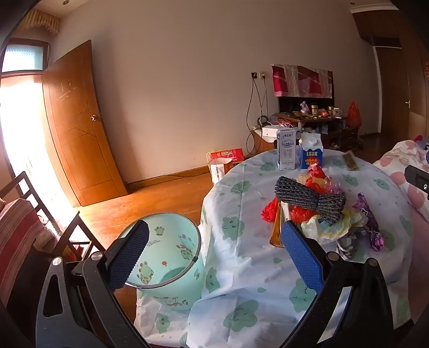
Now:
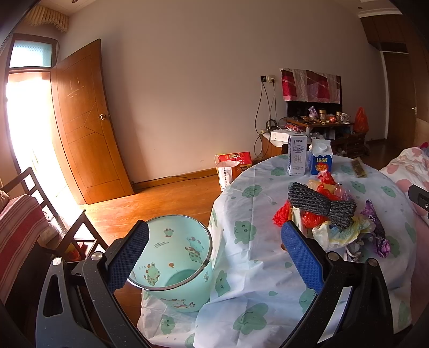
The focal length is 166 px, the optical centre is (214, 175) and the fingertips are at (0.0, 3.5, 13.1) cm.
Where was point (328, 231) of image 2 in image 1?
[317, 225]
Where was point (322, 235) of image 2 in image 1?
[311, 230]
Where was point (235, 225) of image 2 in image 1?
[223, 221]
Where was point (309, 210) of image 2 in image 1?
[297, 204]
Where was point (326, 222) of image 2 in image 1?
[314, 216]
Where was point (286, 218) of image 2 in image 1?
[275, 213]
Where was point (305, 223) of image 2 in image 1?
[294, 217]
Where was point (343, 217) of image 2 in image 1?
[332, 211]
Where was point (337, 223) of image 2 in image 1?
[327, 217]
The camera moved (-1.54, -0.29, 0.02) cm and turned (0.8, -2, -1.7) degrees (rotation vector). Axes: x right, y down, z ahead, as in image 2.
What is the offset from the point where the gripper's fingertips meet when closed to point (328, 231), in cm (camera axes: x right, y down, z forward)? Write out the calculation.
Match in image 1: (317, 225)
Lens distortion: too large to triangulate
Depth by eye ≈ 20.5 cm
Right of the camera ≈ 17.9 cm
Down from the camera ≈ 8.7 cm
From the fingertips = (right, down, depth) - fingertips = (17.9, 8.7, 20.5) - (0.0, 3.5, 13.1) = (17.9, 5.2, 7.4) cm
If I closed now, would that point be between the fingertips? no
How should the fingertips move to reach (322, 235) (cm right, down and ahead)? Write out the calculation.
Match in image 1: (311, 230)
Lens distortion: too large to triangulate
Depth by eye ≈ 21.1 cm
Right of the camera ≈ 17.3 cm
Down from the camera ≈ 9.6 cm
From the fingertips = (right, down, depth) - fingertips = (17.3, 9.6, 21.1) - (0.0, 3.5, 13.1) = (17.3, 6.1, 8.0) cm
If I closed now, would that point be between the fingertips? no
